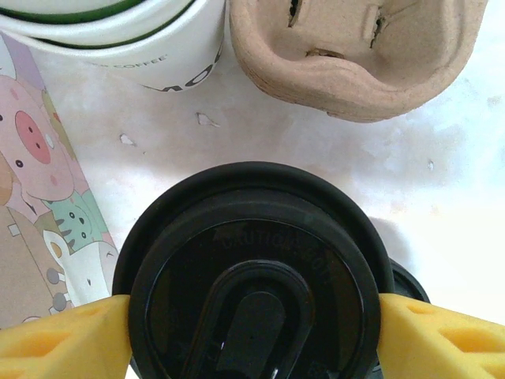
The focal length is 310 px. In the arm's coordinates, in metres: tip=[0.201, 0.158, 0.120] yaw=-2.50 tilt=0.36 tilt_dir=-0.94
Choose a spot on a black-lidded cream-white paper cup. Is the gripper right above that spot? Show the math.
Black-lidded cream-white paper cup: at (252, 253)
Going straight down, the gripper lands at: (254, 310)
Error right in the image ≈ 0.000 m
Error up in the image ≈ 0.020 m
Image right, in the arm's axes = (cos(yaw), sin(yaw)) = (cos(-2.50), sin(-2.50)) = (-0.801, -0.598)
Image up, in the arm's axes = (-sin(yaw), cos(yaw)) = (0.598, -0.801)
Move = error right × image right + error up × image up = 0.000 × (-0.801, -0.598) + 0.020 × (0.598, -0.801) = (0.012, -0.016) m
Target = tip + move = (0.201, 0.158) + (0.012, -0.016) = (0.213, 0.142) m
Distance to move = √(0.012² + (-0.016)²) = 0.02000 m
Lined up (within 0.02 m)? 0.02000 ≥ 0.02, so no
